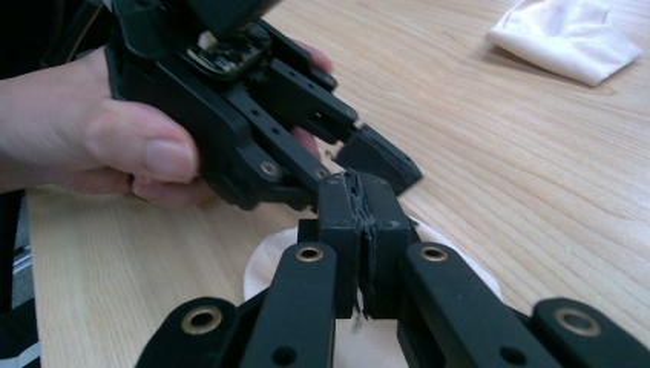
What depth would a depth sensor at the camera report for the sock @ x=264, y=266?
A: 16.9 cm
B: 8.4 cm
C: 33.8 cm
A
The point at x=379, y=233: more than 5 cm from the lens or not?
A: Yes
B: No
A
At what distance from the camera does the point at x=304, y=215 appear?
A: 10.8 cm
B: 18.7 cm
B
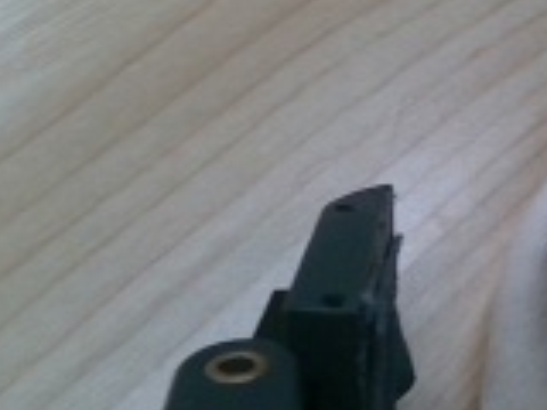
What depth would a depth sensor at the camera report for the point at x=305, y=367?
A: 4.8 cm
B: 7.0 cm
C: 3.3 cm
D: 10.1 cm
B
The point at x=504, y=196: more than 6 cm from the lens or not?
A: No
B: Yes
B
At what distance from the camera does the point at x=514, y=56 appear?
A: 14.5 cm
B: 26.1 cm
A
